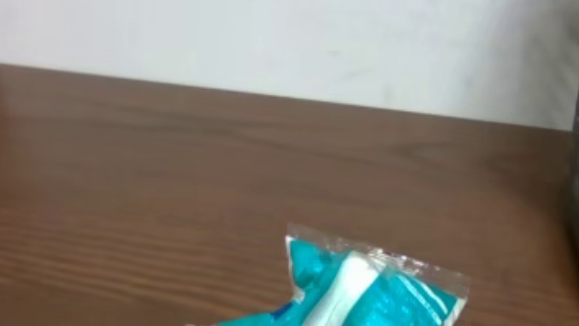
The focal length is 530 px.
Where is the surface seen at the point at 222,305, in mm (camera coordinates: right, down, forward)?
(-40, 90, 342)

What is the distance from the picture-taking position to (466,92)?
57.7 centimetres

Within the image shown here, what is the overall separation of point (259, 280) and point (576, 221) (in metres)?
0.24

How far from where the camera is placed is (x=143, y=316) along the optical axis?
1.106ft

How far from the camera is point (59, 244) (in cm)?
40.3

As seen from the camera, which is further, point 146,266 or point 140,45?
point 140,45

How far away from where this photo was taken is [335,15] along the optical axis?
580 millimetres

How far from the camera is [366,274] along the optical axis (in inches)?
11.27

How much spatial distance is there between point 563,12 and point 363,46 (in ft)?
0.69

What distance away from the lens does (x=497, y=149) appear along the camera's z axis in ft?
1.71

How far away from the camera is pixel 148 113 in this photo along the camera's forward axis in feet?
1.96

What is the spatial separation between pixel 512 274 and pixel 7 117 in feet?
1.68

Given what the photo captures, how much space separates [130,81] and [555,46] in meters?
0.49

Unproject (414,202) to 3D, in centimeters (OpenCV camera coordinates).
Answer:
(10.7, 3.3, 44.2)

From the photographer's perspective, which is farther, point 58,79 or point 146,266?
point 58,79

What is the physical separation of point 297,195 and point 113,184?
153 mm

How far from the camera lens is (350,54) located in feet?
1.96

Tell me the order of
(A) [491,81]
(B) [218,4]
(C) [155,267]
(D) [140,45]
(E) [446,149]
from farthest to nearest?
1. (D) [140,45]
2. (B) [218,4]
3. (A) [491,81]
4. (E) [446,149]
5. (C) [155,267]

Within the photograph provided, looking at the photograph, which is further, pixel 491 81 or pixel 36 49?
pixel 36 49

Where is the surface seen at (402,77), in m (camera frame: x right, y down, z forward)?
(0.128, -0.095, 0.590)

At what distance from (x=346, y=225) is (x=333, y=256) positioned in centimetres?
11.1

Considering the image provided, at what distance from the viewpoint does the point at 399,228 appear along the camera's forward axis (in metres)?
0.41

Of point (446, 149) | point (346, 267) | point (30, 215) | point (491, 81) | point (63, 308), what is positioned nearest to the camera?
point (346, 267)
